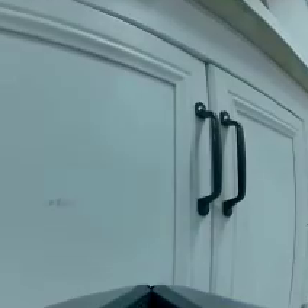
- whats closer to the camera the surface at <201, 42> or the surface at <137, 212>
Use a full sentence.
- The nearer to the camera, of the surface at <201, 42> and the surface at <137, 212>, is the surface at <137, 212>.
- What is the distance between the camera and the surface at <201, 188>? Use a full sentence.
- The surface at <201, 188> sits 22.2 cm from the camera.
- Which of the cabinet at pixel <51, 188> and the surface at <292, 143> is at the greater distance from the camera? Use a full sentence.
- In terms of distance to the camera, between the cabinet at pixel <51, 188> and the surface at <292, 143> the larger belongs to the surface at <292, 143>.
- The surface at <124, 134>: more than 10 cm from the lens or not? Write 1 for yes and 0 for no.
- 1
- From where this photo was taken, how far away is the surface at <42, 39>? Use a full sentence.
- From where the picture was taken, the surface at <42, 39> is about 15.2 cm away.
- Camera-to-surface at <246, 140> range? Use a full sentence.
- The camera is separated from the surface at <246, 140> by 28.7 cm.
